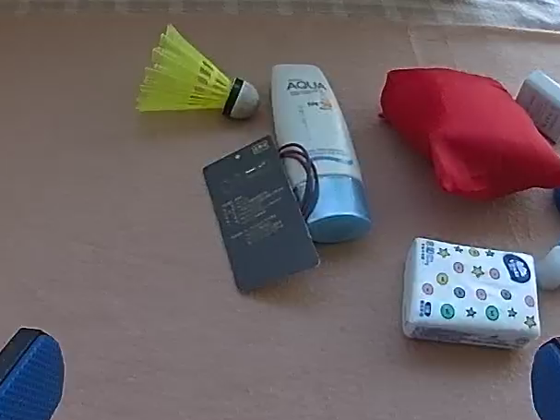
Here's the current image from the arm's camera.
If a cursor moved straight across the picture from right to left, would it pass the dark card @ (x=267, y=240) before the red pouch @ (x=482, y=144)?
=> no
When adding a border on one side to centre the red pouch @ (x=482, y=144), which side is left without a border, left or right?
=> left
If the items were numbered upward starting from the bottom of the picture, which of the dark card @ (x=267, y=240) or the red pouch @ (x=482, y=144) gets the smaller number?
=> the dark card
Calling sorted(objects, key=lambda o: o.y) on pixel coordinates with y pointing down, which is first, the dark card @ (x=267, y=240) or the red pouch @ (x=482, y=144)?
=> the red pouch
